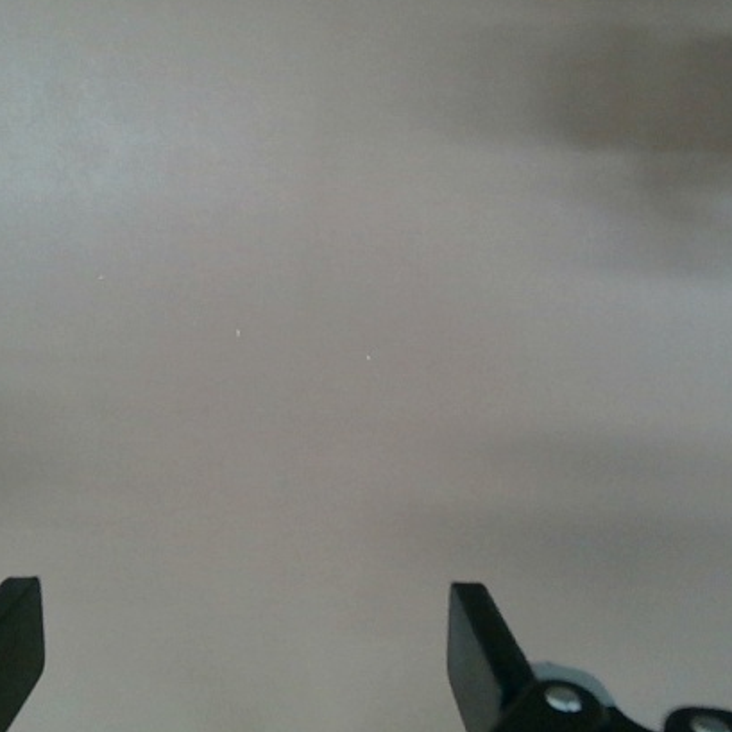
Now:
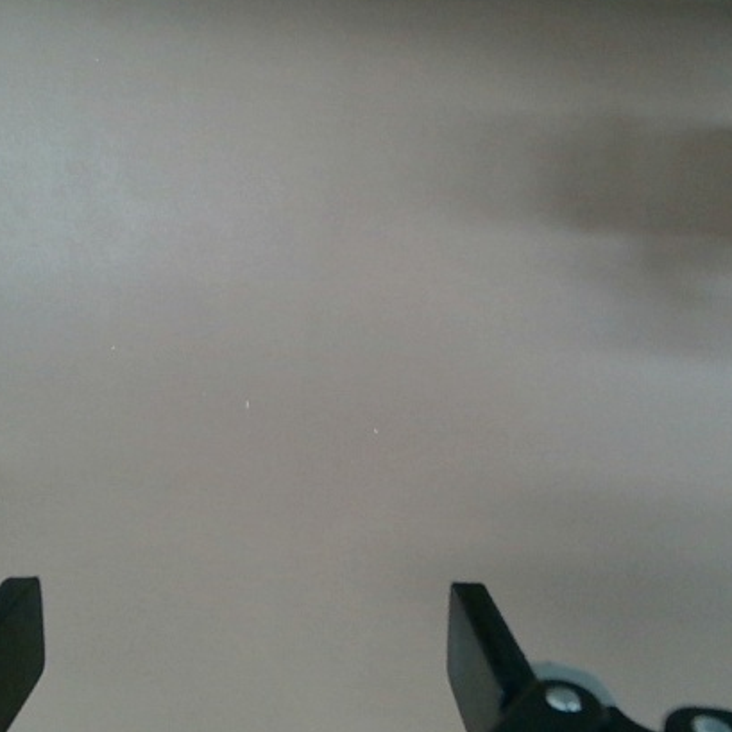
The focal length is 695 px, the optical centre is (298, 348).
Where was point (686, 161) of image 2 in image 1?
[690, 73]
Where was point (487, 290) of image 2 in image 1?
[482, 212]
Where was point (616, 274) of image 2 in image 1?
[615, 194]
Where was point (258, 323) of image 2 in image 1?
[248, 249]
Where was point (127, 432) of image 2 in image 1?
[118, 362]
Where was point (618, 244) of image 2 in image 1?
[617, 162]
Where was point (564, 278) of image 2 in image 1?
[561, 198]
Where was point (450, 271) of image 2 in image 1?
[444, 192]
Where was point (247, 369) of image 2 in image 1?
[238, 297]
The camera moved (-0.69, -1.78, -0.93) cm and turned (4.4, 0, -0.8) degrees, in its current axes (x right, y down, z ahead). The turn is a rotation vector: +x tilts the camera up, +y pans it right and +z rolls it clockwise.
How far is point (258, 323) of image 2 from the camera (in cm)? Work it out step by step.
Match in image 1: (248, 249)
Lens distortion: small
Corrected for the turn = (248, 249) rotated by (-4.4, 0, 0.8) degrees = (249, 302)
Shift in y = 302 - 323 = -21 px
Pixels from centre = 302 - 348 = -46 px
Depth = (focal length × move down - pixels from centre × move ahead) / shift = (695 × (-1.78) - (-46) × (-0.93)) / (-21) = (-1237.1 - 42.78) / (-21) = -1279.88 / (-21) = 60.9 cm
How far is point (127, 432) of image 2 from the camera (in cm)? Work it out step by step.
Match in image 1: (118, 362)
Lens distortion: small
Corrected for the turn = (118, 362) rotated by (-4.4, 0, 0.8) degrees = (117, 413)
Shift in y = 413 - 432 = -19 px
Pixels from centre = 413 - 348 = 65 px
Depth = (focal length × move down - pixels from centre × move ahead) / shift = (695 × (-1.78) - 65 × (-0.93)) / (-19) = (-1237.1 - (-60.45)) / (-19) = -1176.65 / (-19) = 61.9 cm
